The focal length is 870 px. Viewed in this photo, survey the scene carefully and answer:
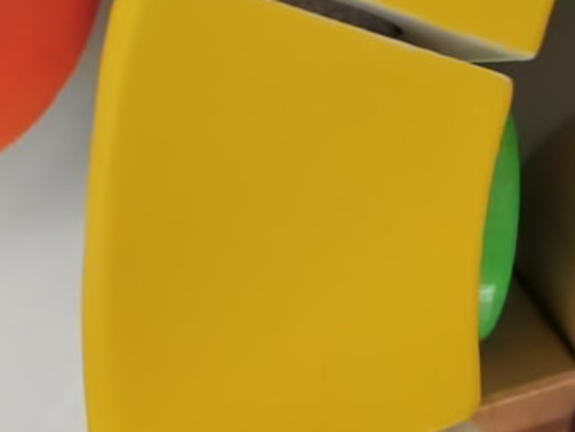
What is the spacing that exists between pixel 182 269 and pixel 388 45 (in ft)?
0.09

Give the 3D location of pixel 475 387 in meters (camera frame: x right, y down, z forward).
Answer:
(0.020, 0.018, 0.094)

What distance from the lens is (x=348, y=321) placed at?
0.09m

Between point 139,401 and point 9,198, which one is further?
point 9,198

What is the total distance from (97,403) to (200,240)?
18 millimetres

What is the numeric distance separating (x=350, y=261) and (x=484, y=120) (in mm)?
20

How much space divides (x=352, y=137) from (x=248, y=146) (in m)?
0.01

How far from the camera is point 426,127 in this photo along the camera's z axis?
0.09 metres

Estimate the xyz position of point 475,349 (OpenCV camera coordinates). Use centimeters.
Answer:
(2.0, 1.4, 9.3)

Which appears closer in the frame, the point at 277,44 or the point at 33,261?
the point at 277,44

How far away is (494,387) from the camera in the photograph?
0.13 m

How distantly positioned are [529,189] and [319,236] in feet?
0.26

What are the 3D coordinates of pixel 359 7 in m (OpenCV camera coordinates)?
(0.007, -0.020, 0.083)

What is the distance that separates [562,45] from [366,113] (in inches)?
3.12

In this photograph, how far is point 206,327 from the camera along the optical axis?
8.2 centimetres

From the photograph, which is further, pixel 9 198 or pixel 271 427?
pixel 9 198

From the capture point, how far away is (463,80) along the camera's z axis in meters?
0.09

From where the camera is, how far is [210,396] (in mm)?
83

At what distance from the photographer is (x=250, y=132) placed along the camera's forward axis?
0.08m

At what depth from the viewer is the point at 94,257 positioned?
78 mm

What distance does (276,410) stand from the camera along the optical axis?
0.09 m
